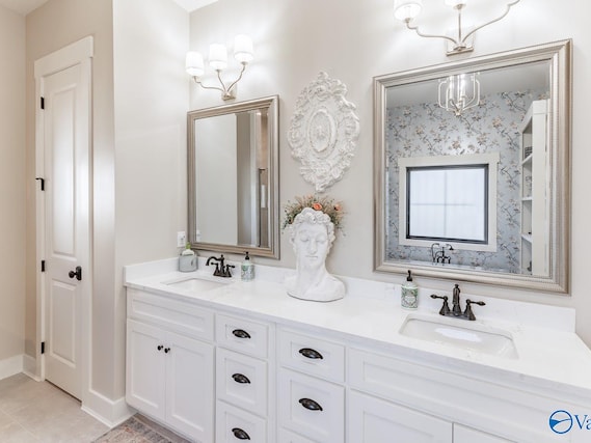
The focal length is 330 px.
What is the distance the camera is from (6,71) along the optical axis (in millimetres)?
2724

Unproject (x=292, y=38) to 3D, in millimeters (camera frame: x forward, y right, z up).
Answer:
(2073, -16, 1163)

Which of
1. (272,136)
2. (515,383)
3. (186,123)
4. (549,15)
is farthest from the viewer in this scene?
(186,123)

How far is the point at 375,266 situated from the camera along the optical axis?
179 centimetres

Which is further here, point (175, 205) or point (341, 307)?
point (175, 205)

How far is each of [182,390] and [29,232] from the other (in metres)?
2.02

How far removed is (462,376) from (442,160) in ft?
3.29

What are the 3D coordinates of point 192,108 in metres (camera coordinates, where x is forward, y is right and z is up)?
(2.58, -0.80, 0.88)

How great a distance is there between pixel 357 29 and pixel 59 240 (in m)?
2.55

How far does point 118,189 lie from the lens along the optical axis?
2123 mm

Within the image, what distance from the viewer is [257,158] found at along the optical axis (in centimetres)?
223

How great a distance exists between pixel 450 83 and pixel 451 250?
32.6 inches

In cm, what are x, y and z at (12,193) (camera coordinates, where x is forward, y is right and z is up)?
(277, -231, 23)

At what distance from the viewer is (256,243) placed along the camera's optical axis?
2251mm

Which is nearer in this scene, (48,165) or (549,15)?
(549,15)

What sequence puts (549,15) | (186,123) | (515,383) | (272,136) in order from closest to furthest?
(515,383) → (549,15) → (272,136) → (186,123)

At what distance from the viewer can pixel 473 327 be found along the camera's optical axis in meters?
1.42

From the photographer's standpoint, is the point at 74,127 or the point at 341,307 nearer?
the point at 341,307

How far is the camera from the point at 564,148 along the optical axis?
1324mm

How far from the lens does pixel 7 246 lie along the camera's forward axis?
2.76m

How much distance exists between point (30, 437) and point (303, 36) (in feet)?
9.77

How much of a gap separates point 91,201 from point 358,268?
1.83 m

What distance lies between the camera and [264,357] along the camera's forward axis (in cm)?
156
